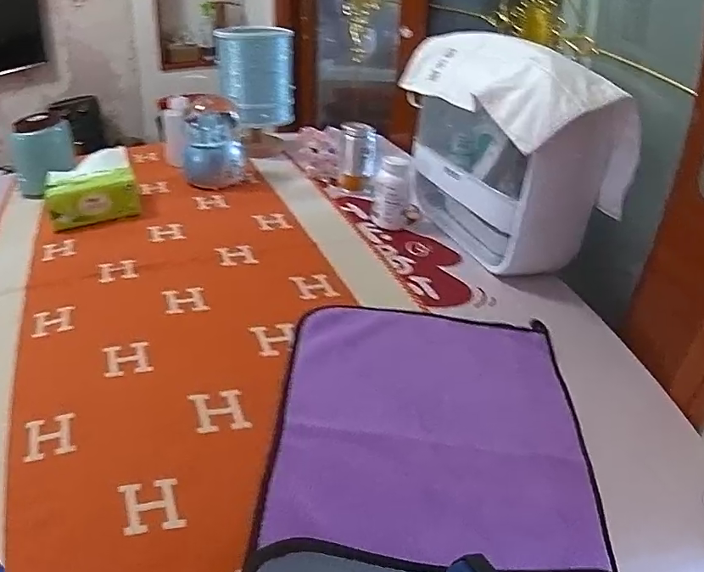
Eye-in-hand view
[request] Does the spot at <505, 27> or the spot at <326, 546> sit farther from the camera?
A. the spot at <505, 27> B. the spot at <326, 546>
[reply] A. the spot at <505, 27>
[request] Estimate how far from the lens the spot at <173, 422> is.
A. 405 mm B. 231 mm C. 131 mm
[reply] A. 405 mm
[request] For the log: distance between the spot at <173, 422> and the spot at <417, 277>?
A. 1341 mm B. 2578 mm C. 698 mm D. 363 mm
[reply] D. 363 mm
[request] Where along the depth axis is the spot at <657, 506>, counting from the camera?
A. 847 mm B. 404 mm
[reply] B. 404 mm
